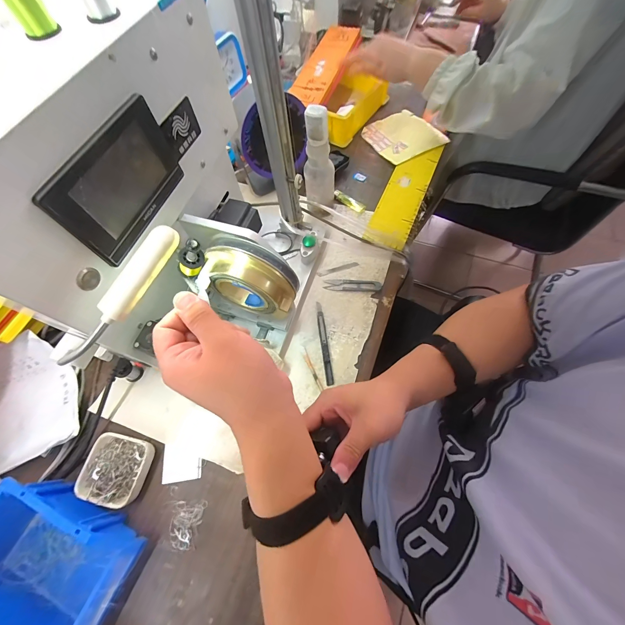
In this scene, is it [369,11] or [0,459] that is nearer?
[0,459]

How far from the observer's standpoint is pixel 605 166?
0.719 m

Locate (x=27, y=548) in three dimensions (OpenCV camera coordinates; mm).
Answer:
(-377, 313, 370)

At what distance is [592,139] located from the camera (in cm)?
71.3

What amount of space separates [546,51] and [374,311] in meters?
0.500

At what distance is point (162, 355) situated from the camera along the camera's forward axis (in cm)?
22.5

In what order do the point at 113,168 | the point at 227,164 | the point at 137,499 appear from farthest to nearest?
the point at 227,164 → the point at 137,499 → the point at 113,168

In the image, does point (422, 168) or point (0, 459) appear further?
point (422, 168)

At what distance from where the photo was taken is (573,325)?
28.5cm

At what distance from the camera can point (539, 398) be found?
11.32 inches

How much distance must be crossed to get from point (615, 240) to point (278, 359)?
173.1 centimetres

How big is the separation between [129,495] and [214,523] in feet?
0.391

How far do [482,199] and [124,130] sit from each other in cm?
87.5

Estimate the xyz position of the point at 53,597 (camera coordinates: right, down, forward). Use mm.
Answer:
(-316, 349, 340)

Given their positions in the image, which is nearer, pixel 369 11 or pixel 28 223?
pixel 28 223

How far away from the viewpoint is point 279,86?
33.1 cm

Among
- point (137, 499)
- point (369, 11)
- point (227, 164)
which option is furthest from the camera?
point (369, 11)

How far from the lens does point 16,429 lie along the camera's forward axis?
1.427 feet

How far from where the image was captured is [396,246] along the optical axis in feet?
1.723

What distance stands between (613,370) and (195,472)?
0.479 meters

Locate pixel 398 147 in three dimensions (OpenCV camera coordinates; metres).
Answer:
(0.196, -0.374, 0.637)

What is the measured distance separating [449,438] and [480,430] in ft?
0.124

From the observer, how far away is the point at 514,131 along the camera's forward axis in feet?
1.773
